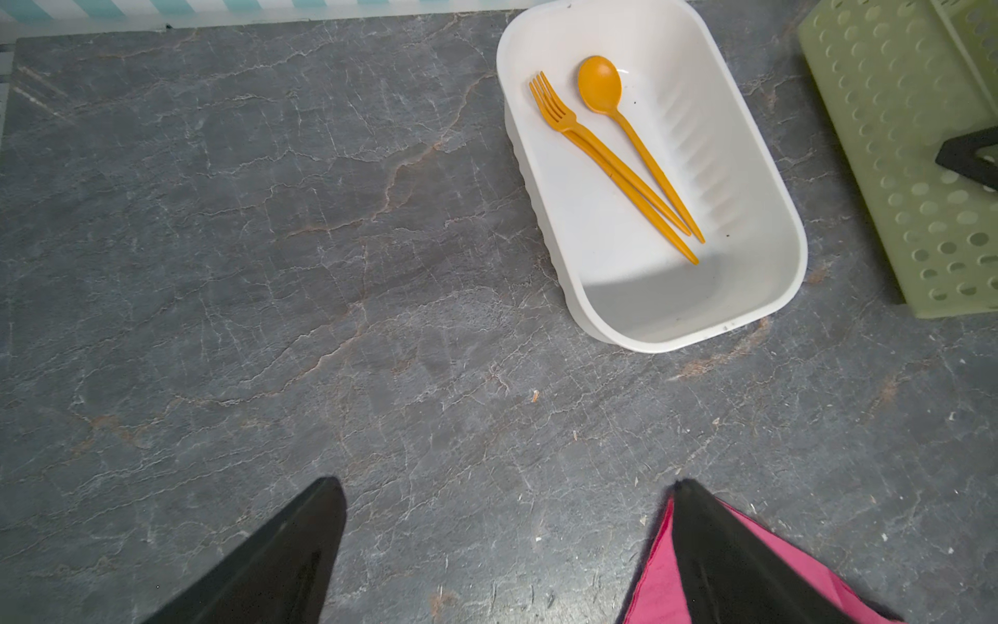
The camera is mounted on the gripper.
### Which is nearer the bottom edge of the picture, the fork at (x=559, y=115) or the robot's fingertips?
the robot's fingertips

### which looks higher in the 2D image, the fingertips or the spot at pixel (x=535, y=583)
the fingertips

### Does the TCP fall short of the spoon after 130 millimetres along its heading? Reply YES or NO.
YES

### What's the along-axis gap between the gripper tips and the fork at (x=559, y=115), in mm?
277 millimetres

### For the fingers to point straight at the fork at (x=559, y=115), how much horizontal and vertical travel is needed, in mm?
right: 52 millimetres and up: 87 millimetres

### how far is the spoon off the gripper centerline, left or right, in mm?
right: 88 millimetres

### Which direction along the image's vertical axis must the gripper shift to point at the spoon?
up

